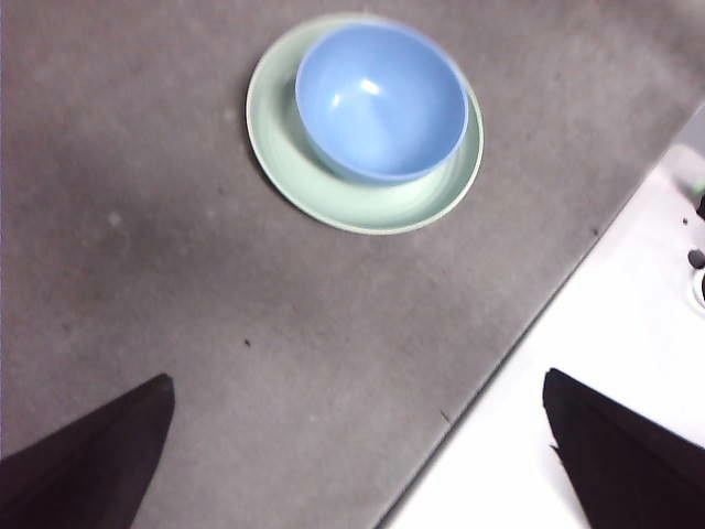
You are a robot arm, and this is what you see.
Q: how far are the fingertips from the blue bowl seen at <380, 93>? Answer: roughly 36.8 cm
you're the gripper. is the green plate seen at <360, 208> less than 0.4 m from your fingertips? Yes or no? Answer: yes
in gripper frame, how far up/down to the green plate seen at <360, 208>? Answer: down: 3.0 cm
